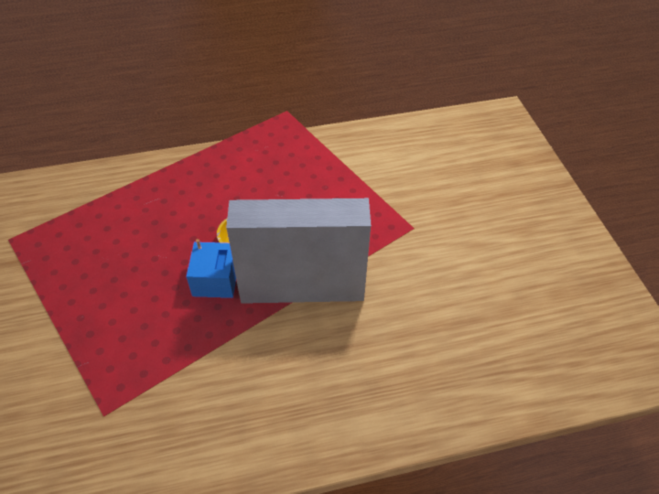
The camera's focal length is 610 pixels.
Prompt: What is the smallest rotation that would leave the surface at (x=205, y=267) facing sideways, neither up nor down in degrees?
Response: 90

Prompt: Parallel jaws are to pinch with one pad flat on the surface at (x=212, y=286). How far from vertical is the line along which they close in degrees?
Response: 90

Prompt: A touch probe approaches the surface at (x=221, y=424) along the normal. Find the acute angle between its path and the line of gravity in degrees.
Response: 0

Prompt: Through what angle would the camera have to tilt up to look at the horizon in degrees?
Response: 52

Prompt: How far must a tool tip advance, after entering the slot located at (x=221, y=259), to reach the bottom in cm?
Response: 1

